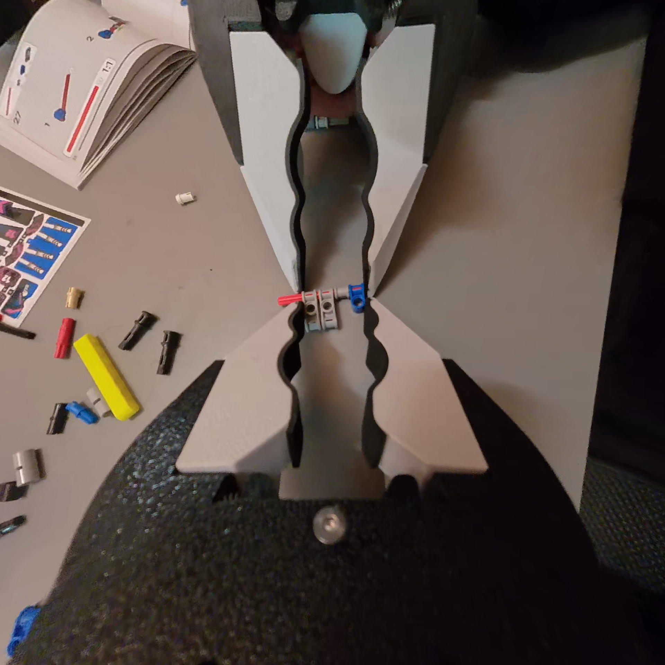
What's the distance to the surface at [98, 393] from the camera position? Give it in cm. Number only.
14.6
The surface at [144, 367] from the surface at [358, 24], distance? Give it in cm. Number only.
18.7
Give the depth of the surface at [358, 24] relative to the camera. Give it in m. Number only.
0.108
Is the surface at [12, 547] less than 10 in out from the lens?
yes
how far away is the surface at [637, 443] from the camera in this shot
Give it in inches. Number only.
6.4
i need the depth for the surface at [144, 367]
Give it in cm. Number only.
15.5
